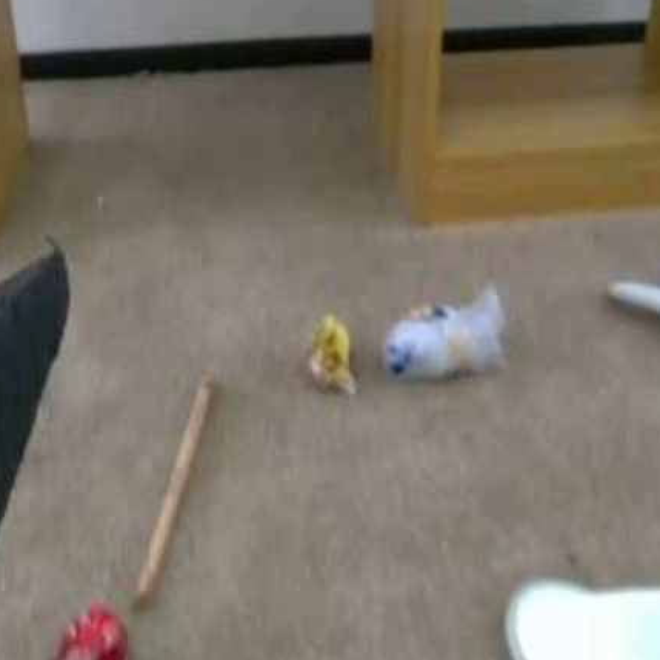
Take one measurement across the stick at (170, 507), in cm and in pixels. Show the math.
Real span: about 24.6 cm
Opposite edges: (139, 609), (210, 377)
Apparent span = sqrt((210 - 139)^2 + (609 - 377)^2) = 243 px
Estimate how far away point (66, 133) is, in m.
1.42
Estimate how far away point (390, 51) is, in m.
1.27
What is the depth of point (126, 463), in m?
0.79
